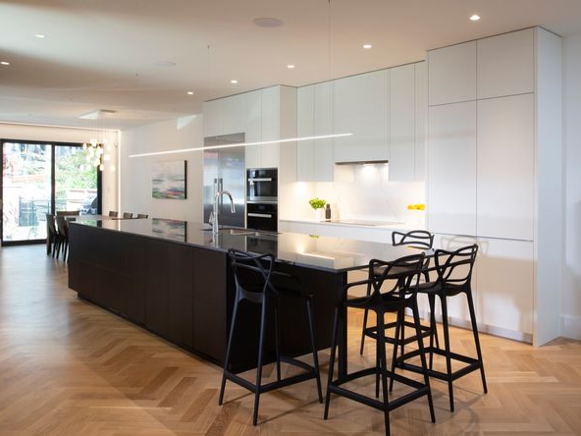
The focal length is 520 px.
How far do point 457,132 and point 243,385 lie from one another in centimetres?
322

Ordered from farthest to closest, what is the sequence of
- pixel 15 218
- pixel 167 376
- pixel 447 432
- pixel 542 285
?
1. pixel 15 218
2. pixel 542 285
3. pixel 167 376
4. pixel 447 432

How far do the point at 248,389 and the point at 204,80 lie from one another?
184 inches

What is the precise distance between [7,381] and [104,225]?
234 cm

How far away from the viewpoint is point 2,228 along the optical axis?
11594 millimetres

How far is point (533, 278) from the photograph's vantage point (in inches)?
178

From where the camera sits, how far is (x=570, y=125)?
475 cm

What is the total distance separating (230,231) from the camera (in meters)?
5.14

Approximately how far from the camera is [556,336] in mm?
4824

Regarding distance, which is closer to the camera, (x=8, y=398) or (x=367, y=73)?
(x=8, y=398)

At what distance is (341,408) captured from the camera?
322 cm

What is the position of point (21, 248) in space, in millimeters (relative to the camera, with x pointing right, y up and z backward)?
(-5842, -671, -11226)

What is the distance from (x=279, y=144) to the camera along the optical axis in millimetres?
6977

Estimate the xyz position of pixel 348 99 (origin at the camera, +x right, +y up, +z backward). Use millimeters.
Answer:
(728, 1475, -6457)

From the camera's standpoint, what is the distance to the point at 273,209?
7086 mm

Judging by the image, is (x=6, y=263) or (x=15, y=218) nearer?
(x=6, y=263)

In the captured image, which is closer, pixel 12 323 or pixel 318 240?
pixel 318 240

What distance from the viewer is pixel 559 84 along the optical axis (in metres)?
4.75

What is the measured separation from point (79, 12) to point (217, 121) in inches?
153

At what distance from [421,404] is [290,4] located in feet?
10.1

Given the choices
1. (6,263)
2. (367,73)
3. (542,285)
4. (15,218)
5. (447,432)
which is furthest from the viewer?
(15,218)

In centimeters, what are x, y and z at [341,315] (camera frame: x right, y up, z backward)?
(31, -59, -312)

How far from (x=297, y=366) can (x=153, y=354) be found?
136 centimetres
